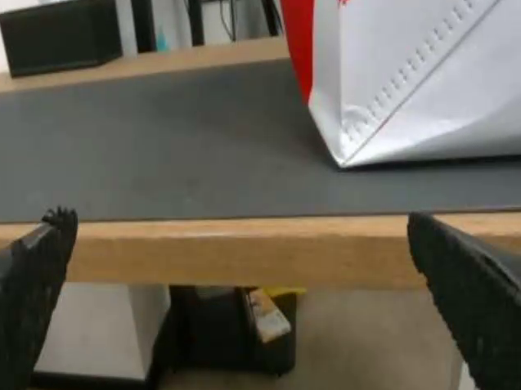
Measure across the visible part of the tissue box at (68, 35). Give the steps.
Actual size ≈ 23.2 cm
Edges: (4, 44), (119, 28)
Size in the image = √((119 - 4)² + (44 - 28)²) = 116 px
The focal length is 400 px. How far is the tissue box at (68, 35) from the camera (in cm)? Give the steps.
Distance from the camera = focal length × actual size / size in the image = 400 × 23.2 / 116 = 80.0 cm
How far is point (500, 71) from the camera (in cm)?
20.7
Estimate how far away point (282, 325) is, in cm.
124.0
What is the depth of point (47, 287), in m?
0.107
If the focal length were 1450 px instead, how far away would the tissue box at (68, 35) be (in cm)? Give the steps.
Distance from the camera = focal length × actual size / size in the image = 1450 × 23.2 / 116 = 290.0 cm
